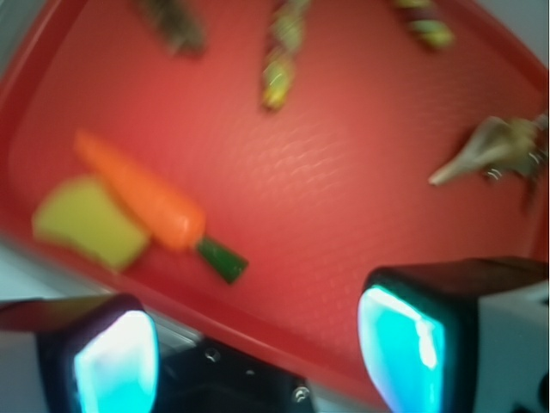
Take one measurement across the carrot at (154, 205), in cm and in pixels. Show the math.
Physical size ≈ 9.7 cm
Edge pixels: (74, 145), (200, 239)
Size in the image = √((200 - 74)² + (239 - 145)²) = 157 px
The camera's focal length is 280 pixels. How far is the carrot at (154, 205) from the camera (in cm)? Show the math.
Depth = focal length × physical size / size in the image = 280 × 9.7 / 157 = 17.3 cm
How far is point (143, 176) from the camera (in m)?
0.162
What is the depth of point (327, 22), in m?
0.184
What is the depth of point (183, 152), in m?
0.174
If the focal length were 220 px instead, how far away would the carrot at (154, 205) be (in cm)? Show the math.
Depth = focal length × physical size / size in the image = 220 × 9.7 / 157 = 13.6 cm
